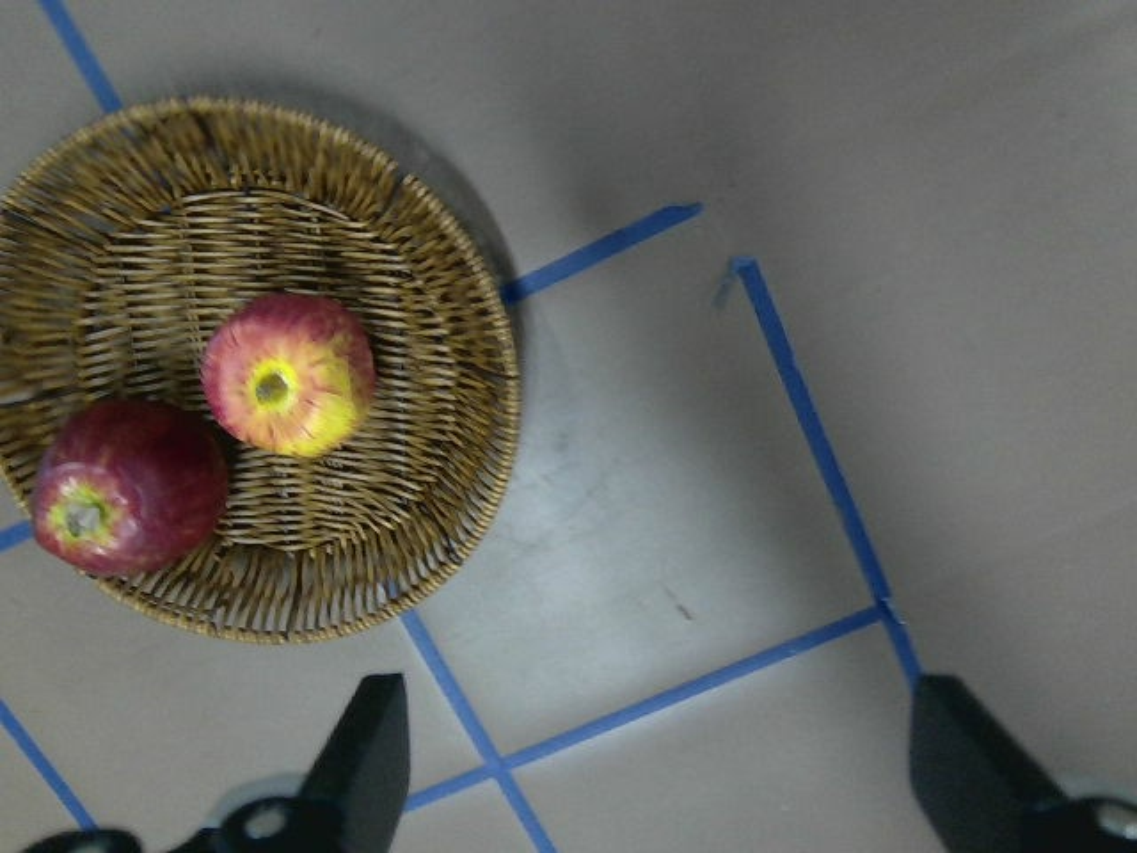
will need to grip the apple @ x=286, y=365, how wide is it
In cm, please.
Maybe 7.0 centimetres.

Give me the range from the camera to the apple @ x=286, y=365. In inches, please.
Maybe 13.3 inches.

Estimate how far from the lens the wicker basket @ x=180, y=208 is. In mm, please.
Maybe 380 millimetres.

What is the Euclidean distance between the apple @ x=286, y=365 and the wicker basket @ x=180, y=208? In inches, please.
Around 4.3 inches.

